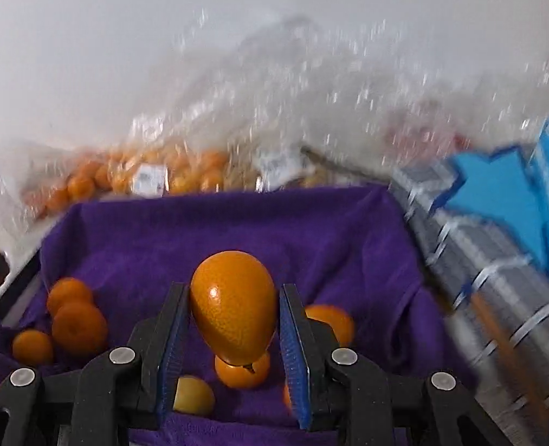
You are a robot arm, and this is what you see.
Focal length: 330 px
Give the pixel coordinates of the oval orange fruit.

(234, 308)

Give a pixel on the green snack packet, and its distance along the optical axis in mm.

I can't tell, because I don't see any green snack packet.

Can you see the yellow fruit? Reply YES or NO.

YES.

